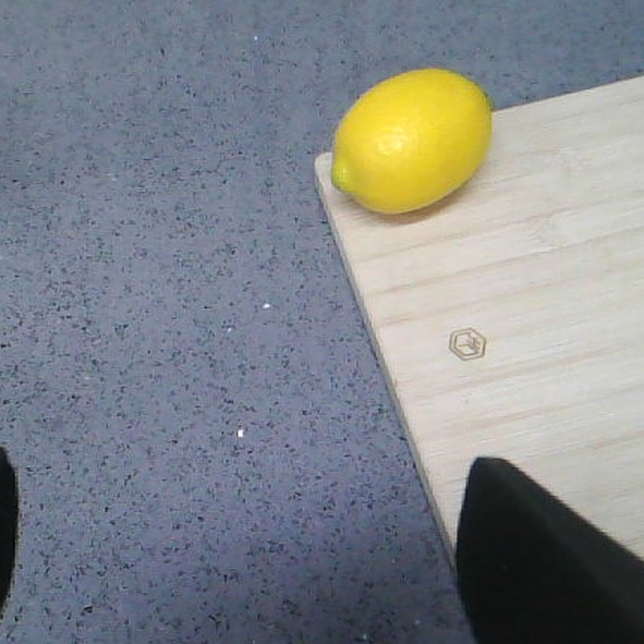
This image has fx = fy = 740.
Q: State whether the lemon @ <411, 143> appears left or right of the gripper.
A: Right.
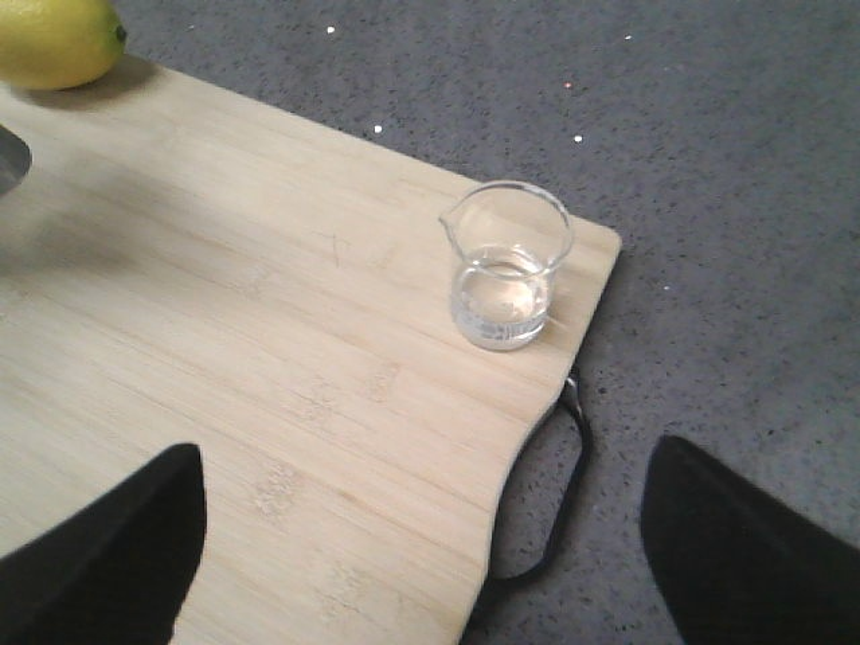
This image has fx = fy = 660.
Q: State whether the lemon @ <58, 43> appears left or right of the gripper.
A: Left.
